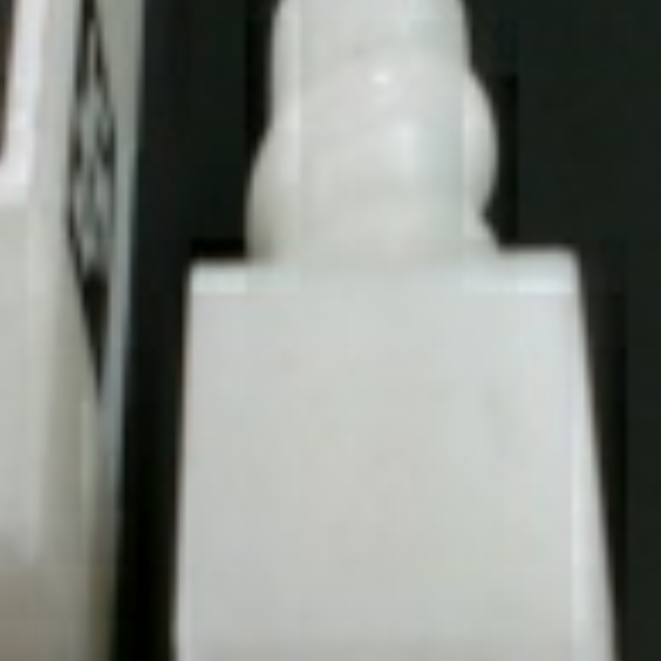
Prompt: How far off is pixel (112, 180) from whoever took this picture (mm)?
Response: It's roughly 109 millimetres from the lens.

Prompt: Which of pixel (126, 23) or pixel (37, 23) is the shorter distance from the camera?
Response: Pixel (37, 23) is closest.

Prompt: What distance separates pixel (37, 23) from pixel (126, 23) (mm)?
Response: About 28 millimetres.

